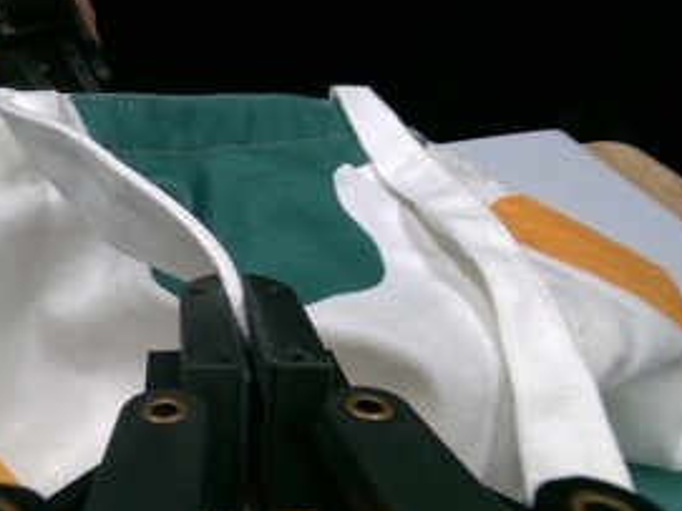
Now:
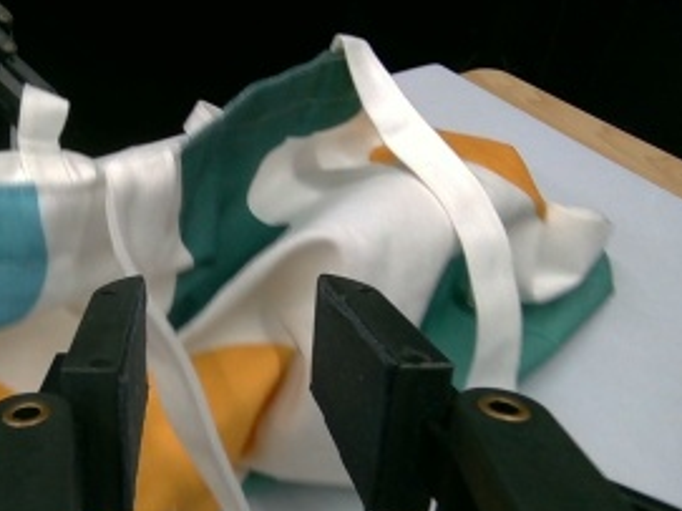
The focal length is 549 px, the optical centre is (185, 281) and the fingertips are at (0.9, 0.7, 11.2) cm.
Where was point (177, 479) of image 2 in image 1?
out of view
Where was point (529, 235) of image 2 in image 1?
[681, 385]
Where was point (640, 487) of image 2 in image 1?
out of view
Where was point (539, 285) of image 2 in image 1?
out of view
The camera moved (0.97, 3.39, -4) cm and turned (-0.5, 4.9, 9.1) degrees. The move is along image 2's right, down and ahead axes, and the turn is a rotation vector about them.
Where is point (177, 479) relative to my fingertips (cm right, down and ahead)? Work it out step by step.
In image 1: out of view, so can't triangulate
Estimated depth ≈ 20.0 cm
Right of the camera = (x − centre x) × depth ÷ focal length = (177 − 185) × 20.0 ÷ 549 = -0.3 cm
Down from the camera = (y − centre y) × depth ÷ focal length = (479 − 281) × 20.0 ÷ 549 = 7.2 cm
From the fingertips = (right, down, depth) − fingertips = (-0.3, 7.2, 20.0) − (0.9, 0.7, 11.2) = (-1.2, 6.5, 8.8) cm
Would the fingertips close on that exact spot? no
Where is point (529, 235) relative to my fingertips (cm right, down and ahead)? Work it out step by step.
In image 1: (681, 385)
Lens distortion: small
With the camera's turn undone = (681, 385) rotated by (0.5, -4.9, -9.1) degrees = (610, 302)
Shift in x = 610 − 529 = 81 px
Pixels from centre = 610 − 185 = 425 px
Depth = (focal length × move right − pixels from centre × move ahead) ÷ shift = (549 × 0.97 − 425 × (-4)) ÷ 81 = (532.53 − (-1700)) ÷ 81 = 2232.53 ÷ 81 = 27.6 cm
Right of the camera ≈ 17.5 cm
Down from the camera ≈ -2.3 cm
From the fingertips = (right, down, depth) − fingertips = (17.5, -2.3, 27.6) − (0.9, 0.7, 11.2) = (16.6, -3.0, 16.4) cm
Would the fingertips close on that exact spot? no
